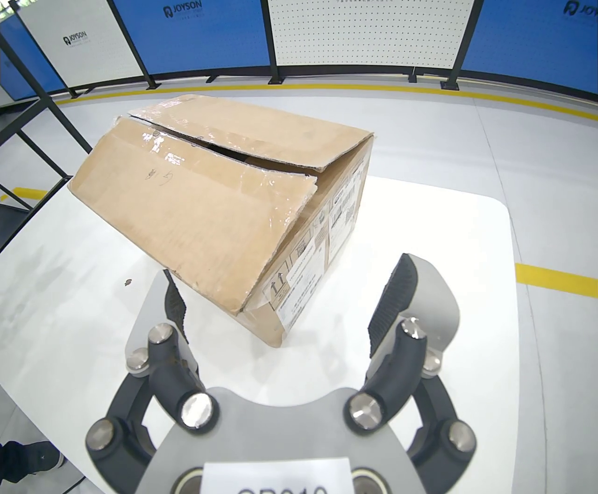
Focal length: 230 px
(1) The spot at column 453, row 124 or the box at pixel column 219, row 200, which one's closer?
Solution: The box at pixel column 219, row 200
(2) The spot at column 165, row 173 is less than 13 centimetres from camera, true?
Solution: No
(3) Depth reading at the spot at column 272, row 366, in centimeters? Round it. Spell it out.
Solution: Twenty-eight centimetres
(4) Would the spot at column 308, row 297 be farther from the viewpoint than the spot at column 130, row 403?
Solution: Yes
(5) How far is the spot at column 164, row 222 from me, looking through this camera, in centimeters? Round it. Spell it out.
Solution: Twenty-one centimetres
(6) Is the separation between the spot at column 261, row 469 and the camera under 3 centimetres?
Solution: No
